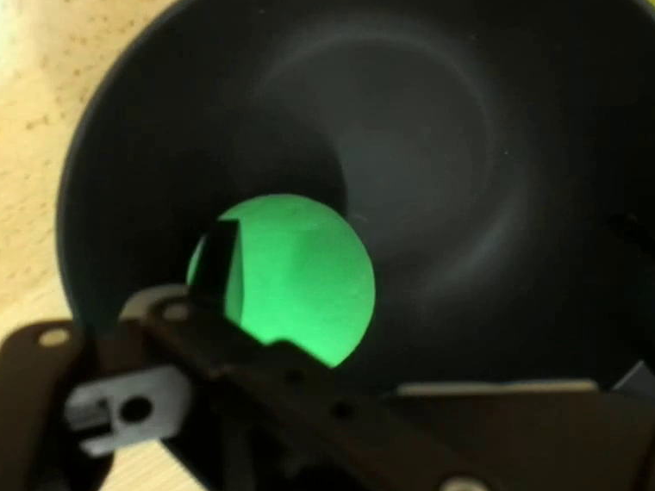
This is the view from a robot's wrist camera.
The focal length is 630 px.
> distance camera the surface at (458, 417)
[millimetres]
about 92 mm
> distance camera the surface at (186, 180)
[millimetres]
about 193 mm
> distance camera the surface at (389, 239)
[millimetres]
about 231 mm
